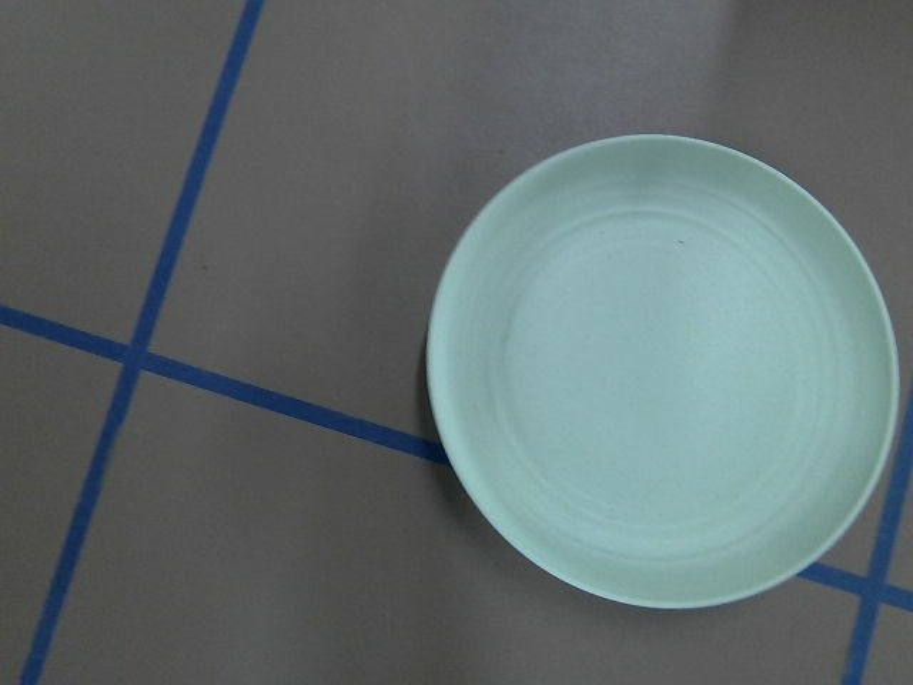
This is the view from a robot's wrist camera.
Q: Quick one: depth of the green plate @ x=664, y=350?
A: Roughly 13.3 inches from the viewpoint.
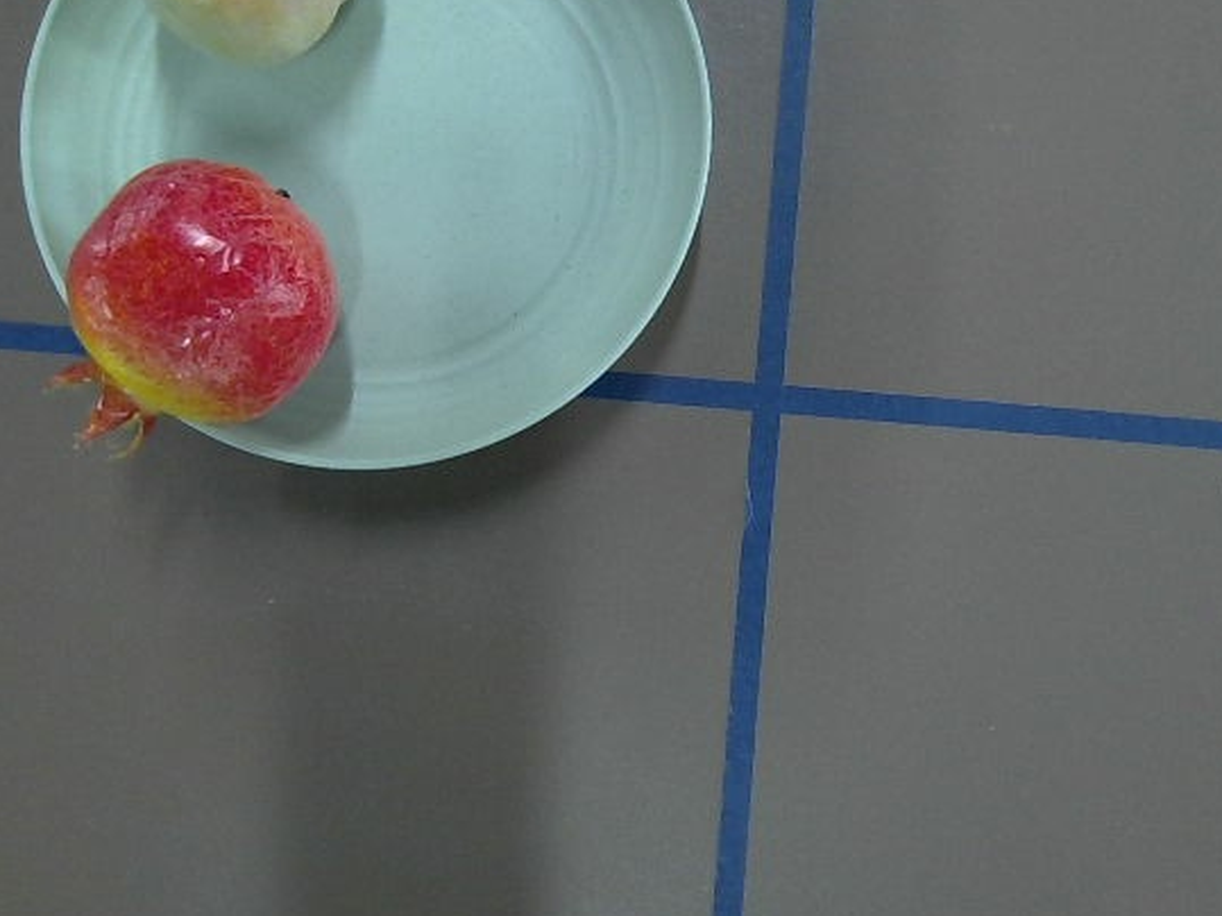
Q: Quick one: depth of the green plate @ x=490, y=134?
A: Roughly 14.8 inches from the viewpoint.
